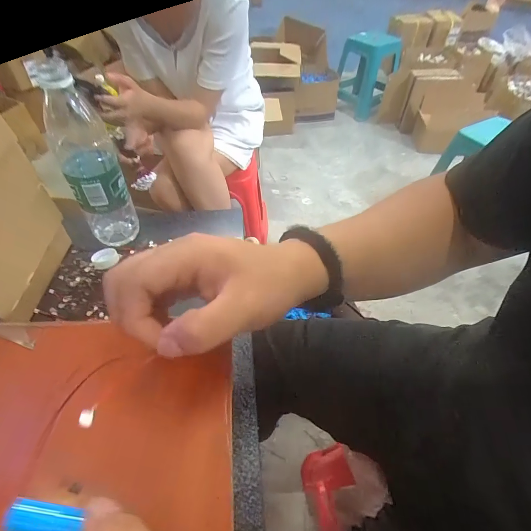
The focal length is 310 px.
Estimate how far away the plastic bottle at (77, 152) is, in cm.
39.3
